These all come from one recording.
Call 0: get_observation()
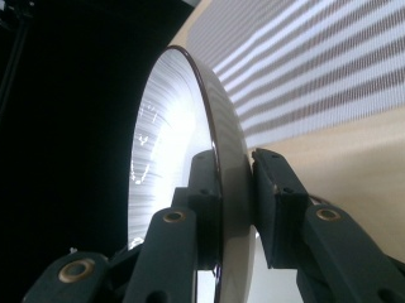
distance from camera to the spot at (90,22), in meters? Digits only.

1.38

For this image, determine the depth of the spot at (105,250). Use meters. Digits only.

1.32

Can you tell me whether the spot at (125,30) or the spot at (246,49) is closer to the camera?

spot at (246,49)

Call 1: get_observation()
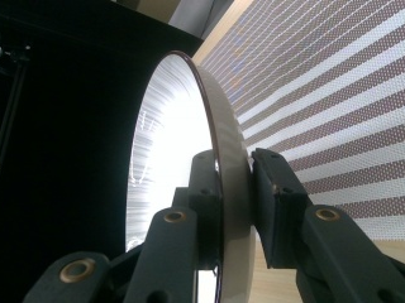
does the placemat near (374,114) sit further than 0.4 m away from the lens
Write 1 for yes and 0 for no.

0

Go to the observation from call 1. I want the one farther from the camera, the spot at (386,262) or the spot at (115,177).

spot at (115,177)

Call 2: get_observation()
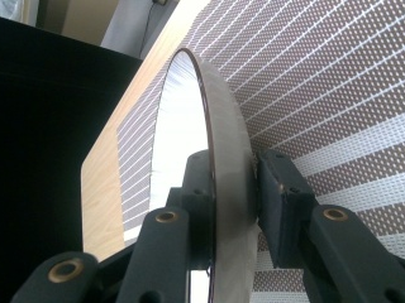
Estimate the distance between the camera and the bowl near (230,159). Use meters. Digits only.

0.09

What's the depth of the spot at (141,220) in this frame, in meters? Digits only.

0.32

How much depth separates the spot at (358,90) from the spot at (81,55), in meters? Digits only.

1.14

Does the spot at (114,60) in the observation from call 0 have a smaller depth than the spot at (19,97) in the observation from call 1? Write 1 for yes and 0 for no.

0

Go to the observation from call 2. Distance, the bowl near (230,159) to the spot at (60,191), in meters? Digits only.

1.35

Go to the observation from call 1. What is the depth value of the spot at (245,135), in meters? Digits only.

0.33

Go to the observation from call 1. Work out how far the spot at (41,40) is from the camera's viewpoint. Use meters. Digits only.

1.27

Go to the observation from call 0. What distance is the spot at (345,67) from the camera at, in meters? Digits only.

0.22

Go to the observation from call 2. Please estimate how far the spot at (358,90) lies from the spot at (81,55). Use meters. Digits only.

1.37

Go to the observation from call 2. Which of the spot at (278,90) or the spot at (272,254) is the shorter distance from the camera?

spot at (272,254)

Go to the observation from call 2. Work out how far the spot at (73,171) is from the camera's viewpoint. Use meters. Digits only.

1.30

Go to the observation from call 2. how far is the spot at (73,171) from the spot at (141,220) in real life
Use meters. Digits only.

1.11

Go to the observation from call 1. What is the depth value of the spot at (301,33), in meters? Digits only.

0.27

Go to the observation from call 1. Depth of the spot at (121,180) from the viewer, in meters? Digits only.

1.40

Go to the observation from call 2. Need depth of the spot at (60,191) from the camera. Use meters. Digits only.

1.25

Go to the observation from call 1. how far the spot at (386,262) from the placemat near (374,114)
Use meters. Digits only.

0.17

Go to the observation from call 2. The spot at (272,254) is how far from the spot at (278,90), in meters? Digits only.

0.11

